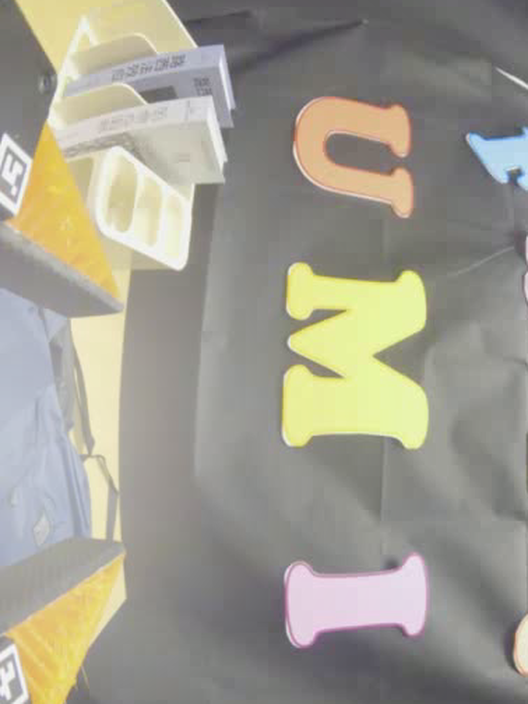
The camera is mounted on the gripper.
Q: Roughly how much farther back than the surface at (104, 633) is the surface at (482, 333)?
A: 14.3 cm
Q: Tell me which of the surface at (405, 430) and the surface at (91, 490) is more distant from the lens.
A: the surface at (405, 430)
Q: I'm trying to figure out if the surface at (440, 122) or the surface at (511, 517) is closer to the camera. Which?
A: the surface at (511, 517)
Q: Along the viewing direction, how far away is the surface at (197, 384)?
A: 80.6 cm
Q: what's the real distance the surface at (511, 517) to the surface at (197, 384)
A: 76.7 cm
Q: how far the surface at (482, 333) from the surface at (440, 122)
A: 53.8 cm
